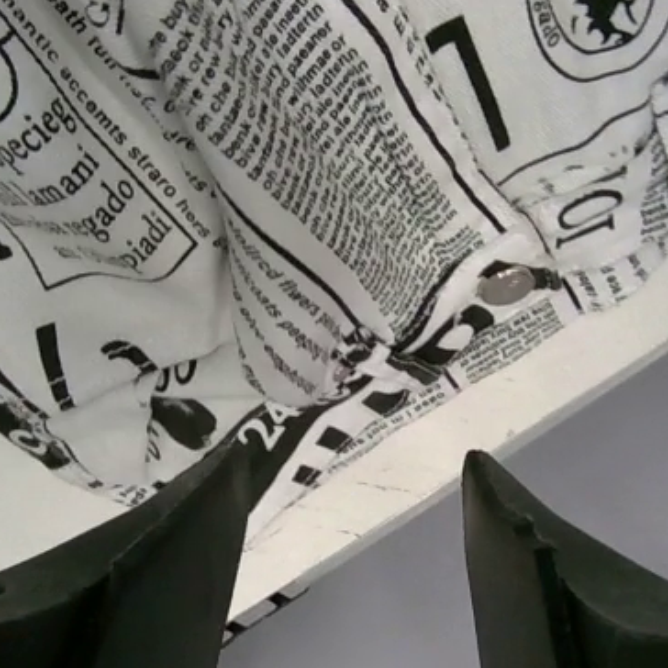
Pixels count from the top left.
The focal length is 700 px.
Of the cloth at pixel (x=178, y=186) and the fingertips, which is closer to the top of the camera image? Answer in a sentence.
The cloth at pixel (x=178, y=186) is nearer the top of the camera image than the fingertips.

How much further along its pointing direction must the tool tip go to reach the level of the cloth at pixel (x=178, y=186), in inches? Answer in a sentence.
The forward distance from the fingertips along the gripper's axis to the cloth at pixel (x=178, y=186) is 3 inches.

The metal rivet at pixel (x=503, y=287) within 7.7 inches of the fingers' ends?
Yes.

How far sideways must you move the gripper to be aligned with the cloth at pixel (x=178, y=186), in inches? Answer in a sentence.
Lining my fingers up with the cloth at pixel (x=178, y=186) takes a sideways move of 2 inches left.

